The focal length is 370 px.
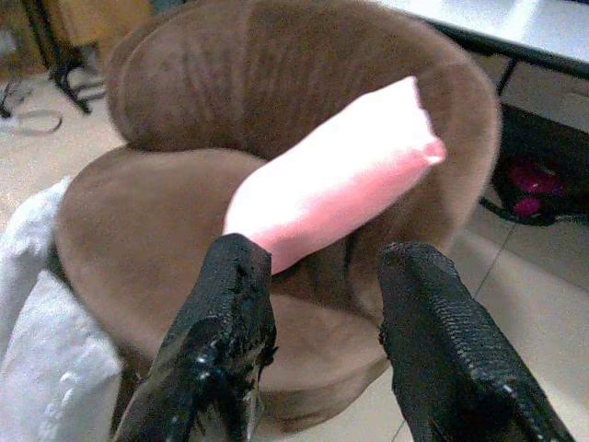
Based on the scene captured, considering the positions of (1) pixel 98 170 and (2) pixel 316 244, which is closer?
(2) pixel 316 244

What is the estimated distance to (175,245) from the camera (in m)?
0.670

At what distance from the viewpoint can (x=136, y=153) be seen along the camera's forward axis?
91.4 cm

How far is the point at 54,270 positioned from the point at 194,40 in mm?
575

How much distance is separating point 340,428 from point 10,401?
635mm

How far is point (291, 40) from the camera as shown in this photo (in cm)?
82.8

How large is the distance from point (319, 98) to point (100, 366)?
2.097ft

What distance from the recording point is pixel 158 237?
0.681m

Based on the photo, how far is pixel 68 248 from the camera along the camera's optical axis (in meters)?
0.692

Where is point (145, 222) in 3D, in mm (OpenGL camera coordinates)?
(-287, -7, -706)

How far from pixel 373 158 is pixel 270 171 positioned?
0.209 meters

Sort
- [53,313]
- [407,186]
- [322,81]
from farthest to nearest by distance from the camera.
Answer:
1. [322,81]
2. [53,313]
3. [407,186]

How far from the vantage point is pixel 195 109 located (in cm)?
90.7

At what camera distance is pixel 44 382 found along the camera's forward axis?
1.804 ft

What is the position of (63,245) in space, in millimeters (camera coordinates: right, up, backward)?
(-444, -51, -704)

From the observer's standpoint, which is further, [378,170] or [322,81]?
[322,81]

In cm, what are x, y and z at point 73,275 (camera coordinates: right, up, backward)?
(-39.9, -10.1, -66.1)

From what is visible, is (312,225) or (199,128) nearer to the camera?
(312,225)

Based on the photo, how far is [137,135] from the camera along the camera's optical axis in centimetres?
90.0

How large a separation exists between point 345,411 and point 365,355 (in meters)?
0.361

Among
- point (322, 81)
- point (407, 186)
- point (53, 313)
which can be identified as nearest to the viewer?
point (407, 186)

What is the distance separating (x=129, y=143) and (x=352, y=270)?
2.134ft

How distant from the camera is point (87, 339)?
58.8cm
